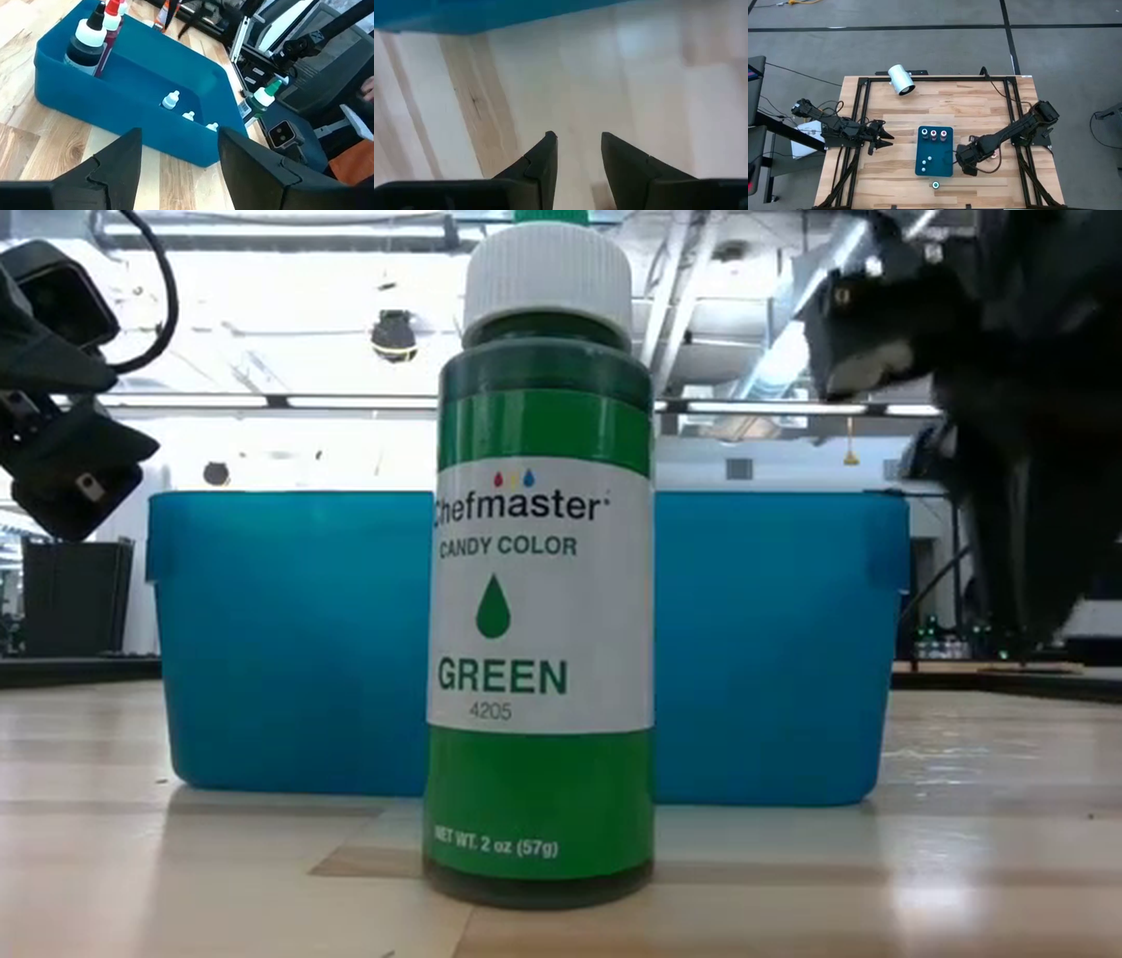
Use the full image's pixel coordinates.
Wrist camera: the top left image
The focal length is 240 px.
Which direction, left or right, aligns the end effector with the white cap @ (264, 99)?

The white cap @ (264, 99)? right.

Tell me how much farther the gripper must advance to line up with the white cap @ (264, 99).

Something like 8.9 inches.

